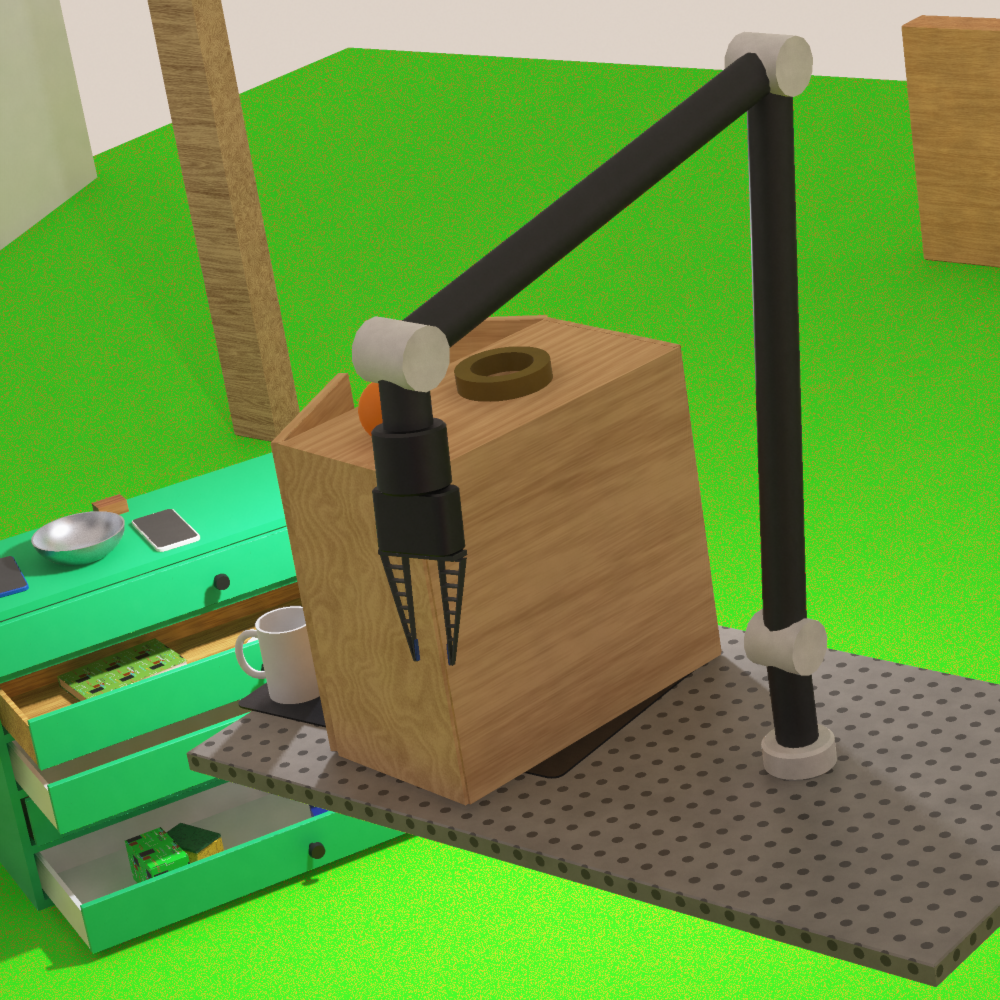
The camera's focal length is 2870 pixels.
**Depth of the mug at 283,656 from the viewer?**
approx. 3.59 m

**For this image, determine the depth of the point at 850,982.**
approx. 4.13 m

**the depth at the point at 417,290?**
approx. 7.29 m

